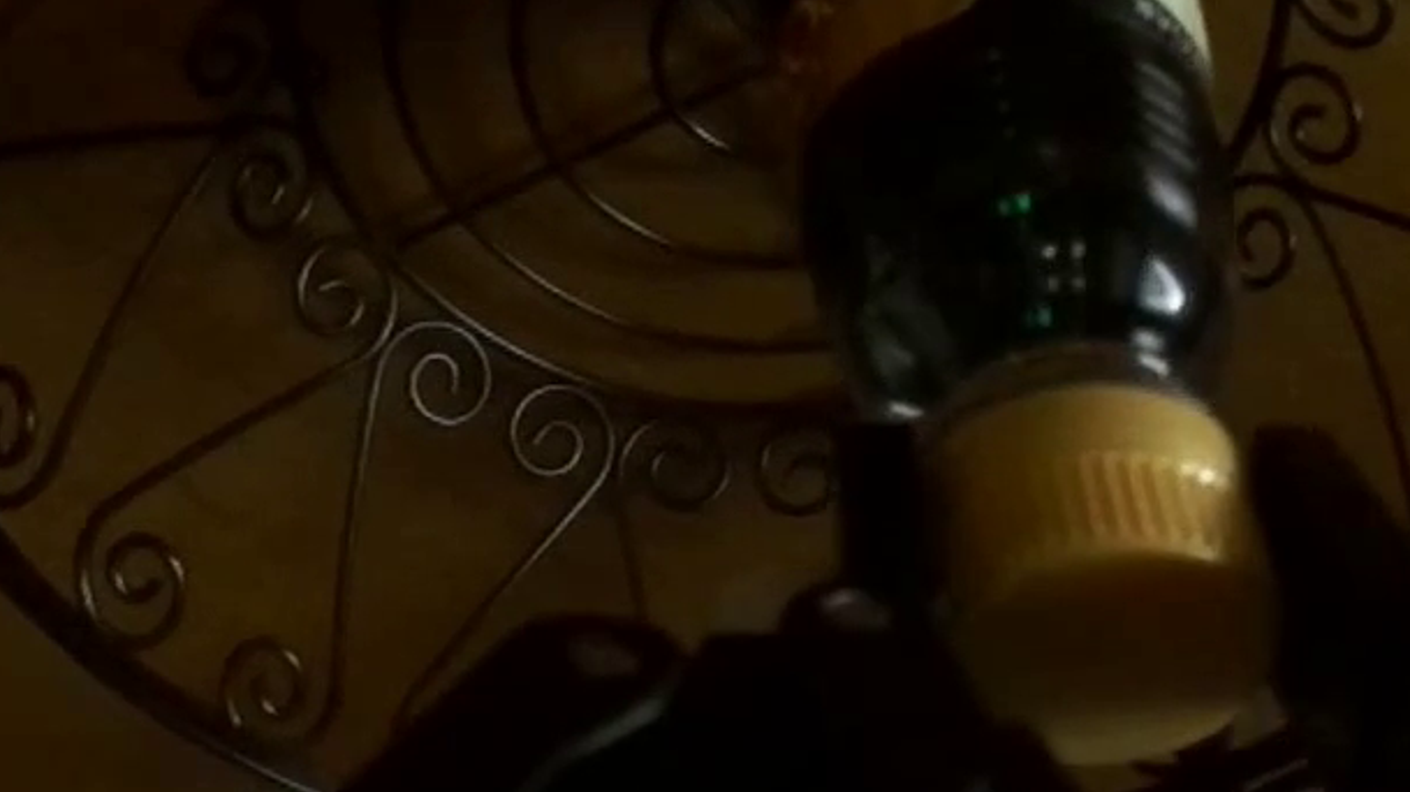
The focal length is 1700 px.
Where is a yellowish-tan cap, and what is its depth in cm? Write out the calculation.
Pixel: (1096, 543)
Edge pixels: (1075, 385), (1132, 759)
Size in pixels = sqrt((1132 - 1075)**2 + (759 - 385)**2) = 378 px
True size ~ 3.6 cm
Depth = focal length * true size / size in pixels = 1700 * 3.6 / 378 = 16.2 cm
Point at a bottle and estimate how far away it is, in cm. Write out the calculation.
Pixel: (994, 28)
Edge pixels: (800, 198), (1216, 149)
Size in pixels = sqrt((1216 - 800)**2 + (198 - 149)**2) = 419 px
True size ~ 4.8 cm
Depth = focal length * true size / size in pixels = 1700 * 4.8 / 419 = 19.5 cm
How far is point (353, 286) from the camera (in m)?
0.381
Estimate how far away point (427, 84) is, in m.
0.357
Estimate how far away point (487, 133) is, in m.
0.366
